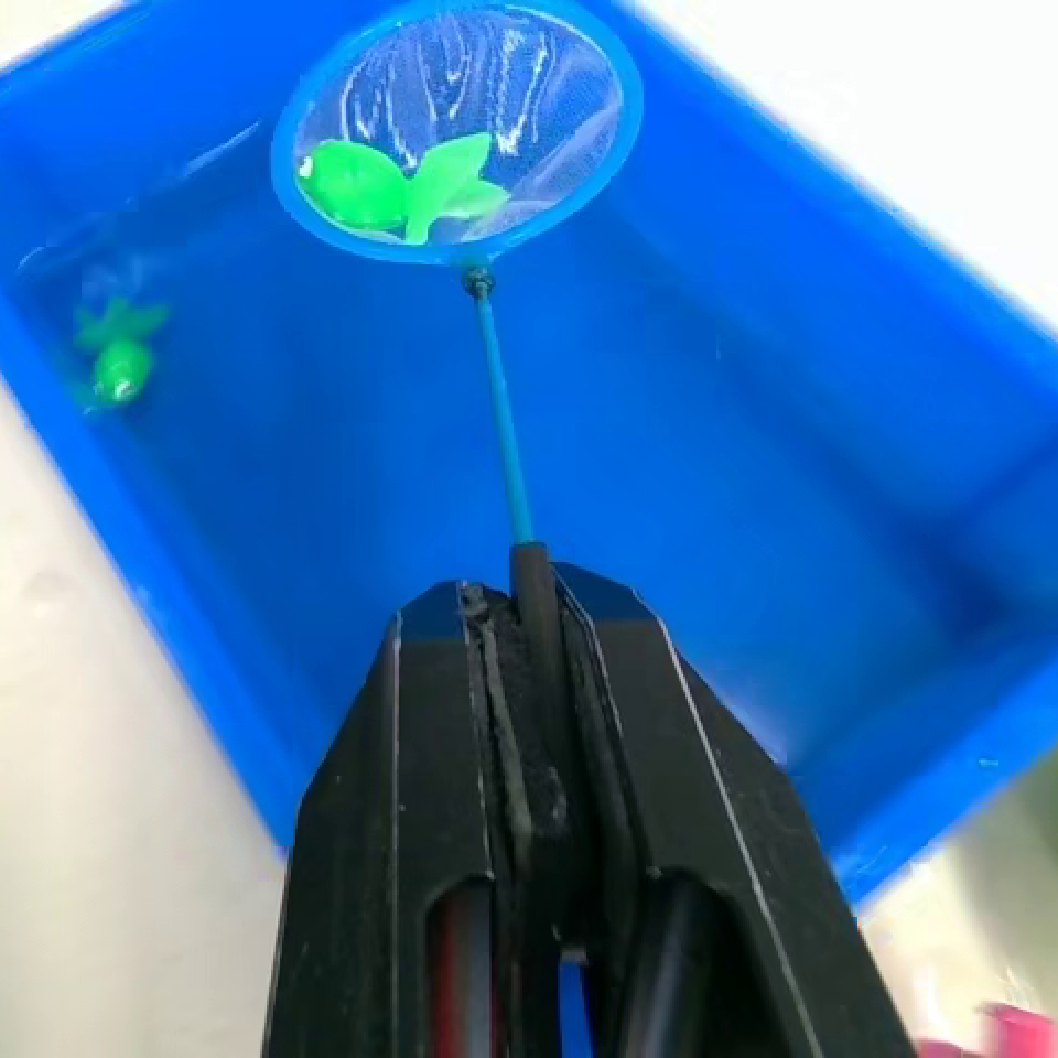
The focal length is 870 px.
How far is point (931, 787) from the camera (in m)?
0.13
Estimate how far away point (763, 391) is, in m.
0.22
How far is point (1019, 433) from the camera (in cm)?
17.0
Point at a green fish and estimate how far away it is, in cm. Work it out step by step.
Location: (358, 186)
Opposite edges: (308, 194), (497, 186)
Apparent size = sqrt((497 - 308)^2 + (194 - 186)^2) = 189 px
Actual size ≈ 3.8 cm
Depth = focal length * actual size / apparent size = 870 * 3.8 / 189 = 17.5 cm
